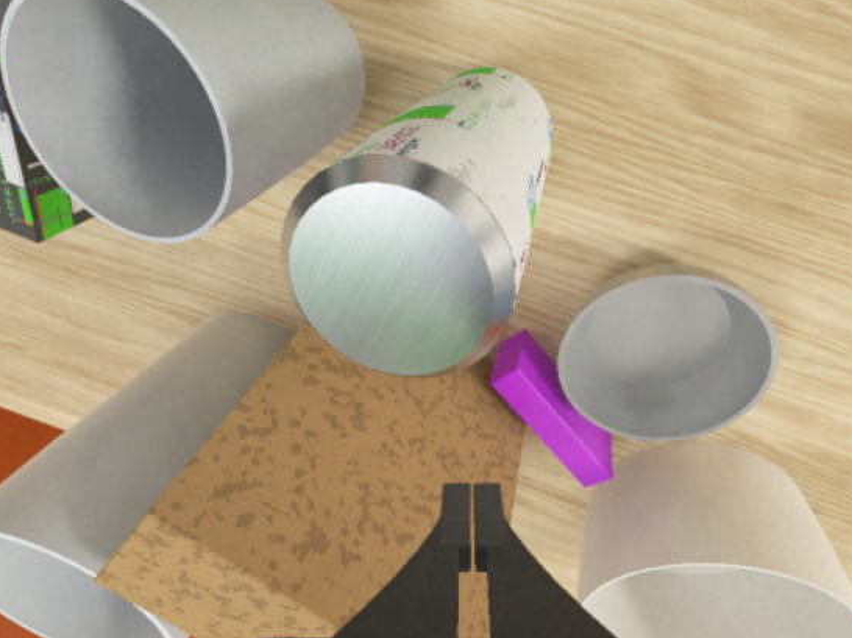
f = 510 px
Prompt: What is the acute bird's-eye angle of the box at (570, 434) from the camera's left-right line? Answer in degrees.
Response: 48

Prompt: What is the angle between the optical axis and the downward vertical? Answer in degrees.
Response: 35

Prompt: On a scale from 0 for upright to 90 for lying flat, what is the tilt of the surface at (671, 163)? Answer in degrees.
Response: 90

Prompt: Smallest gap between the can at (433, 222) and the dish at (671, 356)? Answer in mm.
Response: 47

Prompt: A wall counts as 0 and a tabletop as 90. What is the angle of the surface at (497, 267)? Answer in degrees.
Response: 47

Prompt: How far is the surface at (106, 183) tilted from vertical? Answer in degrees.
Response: 0

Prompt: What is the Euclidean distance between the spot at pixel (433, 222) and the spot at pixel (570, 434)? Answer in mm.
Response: 177

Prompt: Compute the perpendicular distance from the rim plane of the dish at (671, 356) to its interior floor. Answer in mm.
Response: 28

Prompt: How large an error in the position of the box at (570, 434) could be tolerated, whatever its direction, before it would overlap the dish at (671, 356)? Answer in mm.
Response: 7

